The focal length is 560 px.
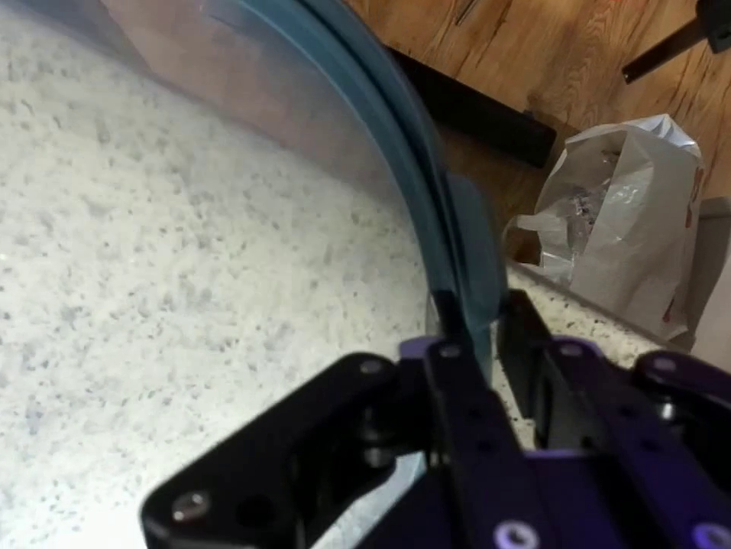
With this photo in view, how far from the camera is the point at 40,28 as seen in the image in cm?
20.3

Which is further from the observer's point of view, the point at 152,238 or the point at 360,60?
the point at 152,238

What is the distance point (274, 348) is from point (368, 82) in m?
0.10

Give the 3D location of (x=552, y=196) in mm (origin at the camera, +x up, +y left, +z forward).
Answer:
(137, -331, 982)

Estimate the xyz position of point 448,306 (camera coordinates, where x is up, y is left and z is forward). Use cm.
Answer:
(-0.9, -2.3, 15.6)

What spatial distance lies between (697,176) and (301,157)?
2.798 feet

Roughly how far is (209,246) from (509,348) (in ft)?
0.39

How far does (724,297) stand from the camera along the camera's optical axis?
2.821 ft

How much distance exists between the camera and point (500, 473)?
82 millimetres

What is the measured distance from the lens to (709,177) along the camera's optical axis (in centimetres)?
118.5

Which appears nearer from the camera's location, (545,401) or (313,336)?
(545,401)

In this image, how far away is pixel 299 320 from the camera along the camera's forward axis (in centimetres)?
21.5

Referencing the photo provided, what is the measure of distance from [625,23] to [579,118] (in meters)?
0.22

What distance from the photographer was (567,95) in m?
1.13

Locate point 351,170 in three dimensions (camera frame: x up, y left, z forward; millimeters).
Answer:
(40, 5, 217)

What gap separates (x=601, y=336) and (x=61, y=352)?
8.25 inches

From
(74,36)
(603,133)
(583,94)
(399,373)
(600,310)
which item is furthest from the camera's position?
(583,94)

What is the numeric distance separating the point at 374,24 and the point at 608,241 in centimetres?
60.7

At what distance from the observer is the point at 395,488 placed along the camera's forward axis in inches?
8.62

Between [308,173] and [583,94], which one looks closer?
[308,173]

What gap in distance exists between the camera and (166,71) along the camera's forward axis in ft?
0.69

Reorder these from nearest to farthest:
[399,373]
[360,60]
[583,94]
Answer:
[399,373]
[360,60]
[583,94]

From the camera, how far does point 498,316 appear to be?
167 mm
